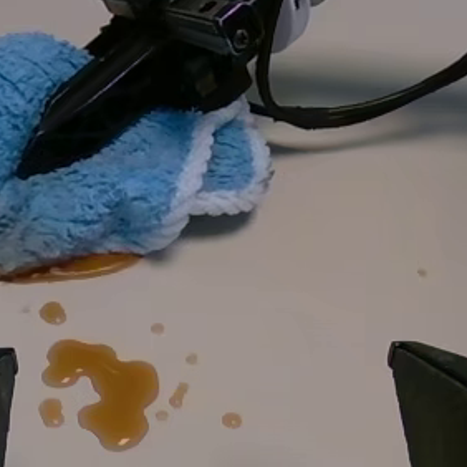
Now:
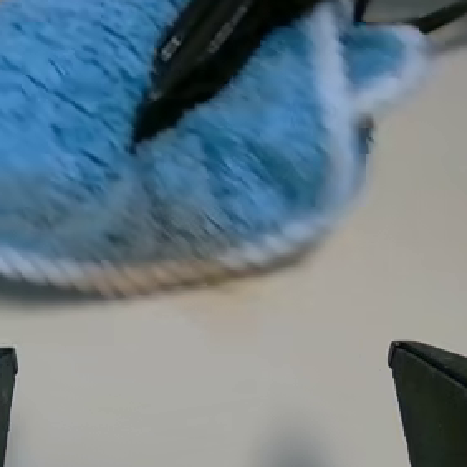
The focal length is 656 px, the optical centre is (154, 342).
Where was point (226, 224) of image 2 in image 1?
moved
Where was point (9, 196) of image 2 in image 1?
moved
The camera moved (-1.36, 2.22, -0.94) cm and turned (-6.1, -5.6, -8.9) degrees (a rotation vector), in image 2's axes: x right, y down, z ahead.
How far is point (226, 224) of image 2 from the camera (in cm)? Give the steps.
In image 1: it moved, so can't triangulate
Depth ≈ 19.7 cm
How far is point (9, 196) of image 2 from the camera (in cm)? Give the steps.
In image 1: it moved, so can't triangulate
Depth ≈ 18.6 cm
